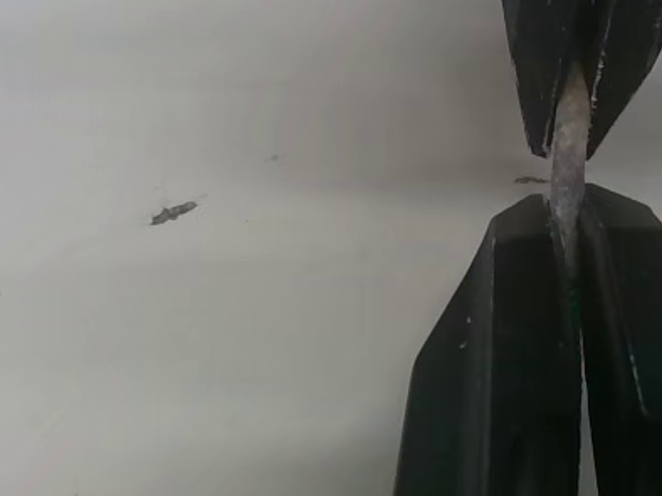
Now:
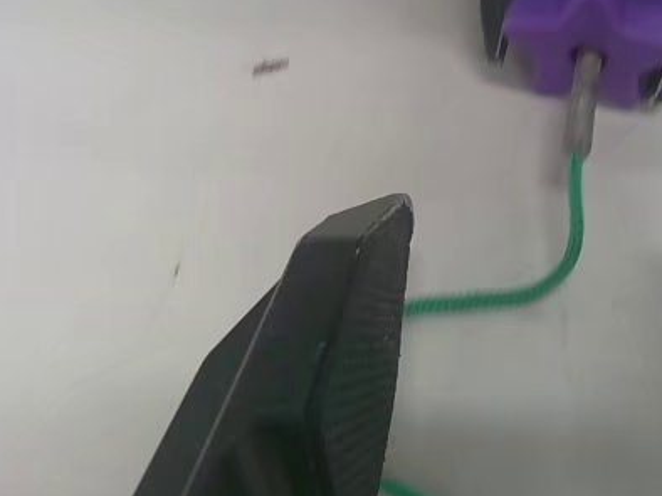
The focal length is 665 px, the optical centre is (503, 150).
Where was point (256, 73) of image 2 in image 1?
[156, 223]
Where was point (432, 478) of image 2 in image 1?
out of view
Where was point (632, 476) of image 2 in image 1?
out of view
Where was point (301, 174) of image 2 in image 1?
[225, 353]
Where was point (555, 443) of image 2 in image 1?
out of view
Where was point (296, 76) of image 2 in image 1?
[207, 222]
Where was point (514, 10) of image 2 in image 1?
moved
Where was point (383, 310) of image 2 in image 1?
on the gripper
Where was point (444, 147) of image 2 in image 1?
[400, 287]
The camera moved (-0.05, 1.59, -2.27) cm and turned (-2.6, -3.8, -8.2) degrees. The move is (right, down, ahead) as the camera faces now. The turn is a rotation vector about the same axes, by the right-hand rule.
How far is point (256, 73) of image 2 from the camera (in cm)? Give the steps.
Match in image 1: (156, 223)
Lens distortion: small
Without the rotation = (156, 223) rotated by (2.6, 3.8, 8.2) degrees = (206, 145)
Shift in y = 145 - 73 = 72 px
Pixels from centre = 145 - 150 = -5 px
Depth = (focal length × move down - pixels from centre × move ahead) / shift = (665 × 1.59 - (-5) × (-2.27)) / 72 = (1057.35 - 11.35) / 72 = 1046 / 72 = 14.5 cm
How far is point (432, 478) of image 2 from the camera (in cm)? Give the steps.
Match in image 1: out of view, so can't triangulate
Depth by eye ≈ 9.8 cm
